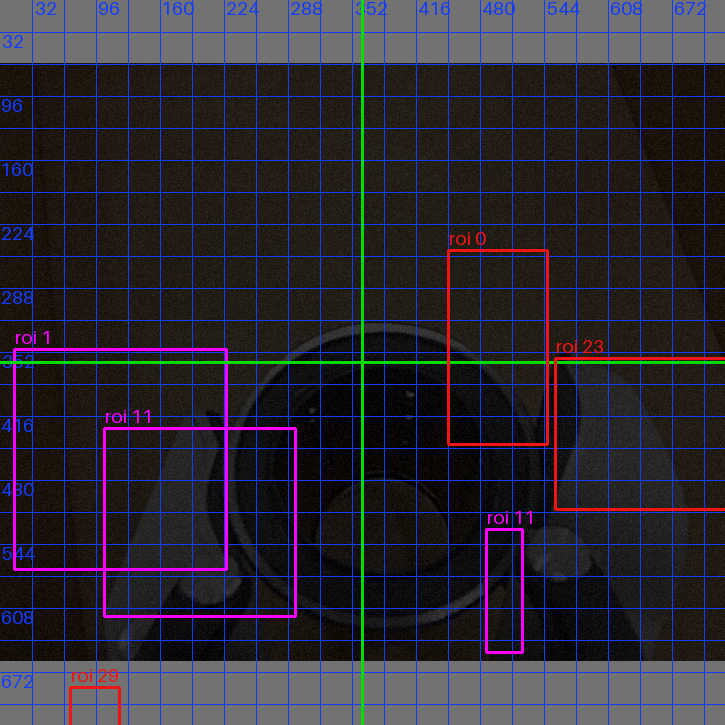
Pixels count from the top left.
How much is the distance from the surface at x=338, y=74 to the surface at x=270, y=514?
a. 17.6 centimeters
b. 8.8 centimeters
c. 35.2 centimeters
a.

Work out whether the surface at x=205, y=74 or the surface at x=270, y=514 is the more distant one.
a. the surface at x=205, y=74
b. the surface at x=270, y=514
a.

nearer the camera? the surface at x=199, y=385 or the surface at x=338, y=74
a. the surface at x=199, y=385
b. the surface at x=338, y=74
a.

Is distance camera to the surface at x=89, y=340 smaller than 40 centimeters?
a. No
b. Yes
b.

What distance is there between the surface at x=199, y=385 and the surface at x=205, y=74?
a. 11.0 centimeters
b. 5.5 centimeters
a.

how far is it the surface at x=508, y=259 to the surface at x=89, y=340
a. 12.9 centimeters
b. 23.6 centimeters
a.

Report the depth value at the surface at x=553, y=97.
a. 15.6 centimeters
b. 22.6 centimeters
b.

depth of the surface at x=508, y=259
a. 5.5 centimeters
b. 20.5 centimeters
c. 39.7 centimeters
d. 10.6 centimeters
b.

